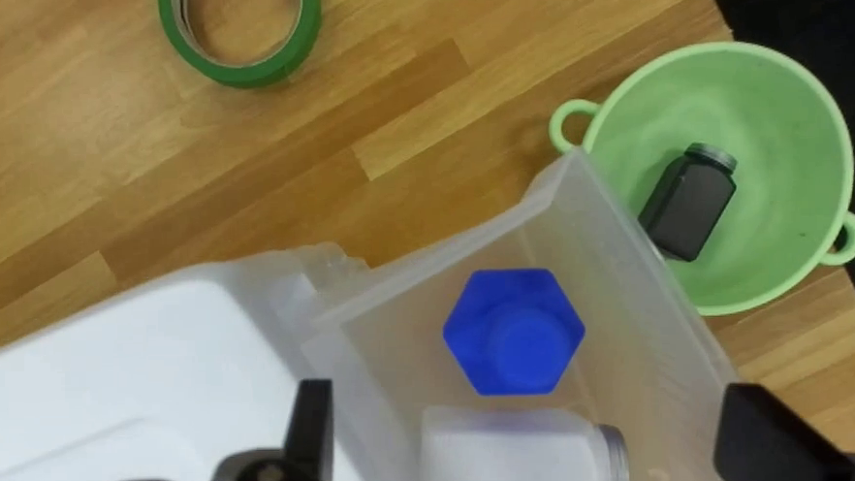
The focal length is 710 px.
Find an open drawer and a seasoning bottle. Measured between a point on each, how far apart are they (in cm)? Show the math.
Open drawer: pixel (639, 298), depth ≈ 20.7 cm
Seasoning bottle: pixel (502, 471), depth ≈ 22.7 cm
Difference in the image plane ≈ 6.6 cm
Depth difference = 22.7 - 20.7 = 2.0 cm
Straight-line distance = √(difference in the image plane² + depth difference²) = √(6.6² + 2.0²) = 6.9 cm
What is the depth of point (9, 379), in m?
0.184
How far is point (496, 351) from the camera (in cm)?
20.4
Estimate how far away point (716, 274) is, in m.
0.469
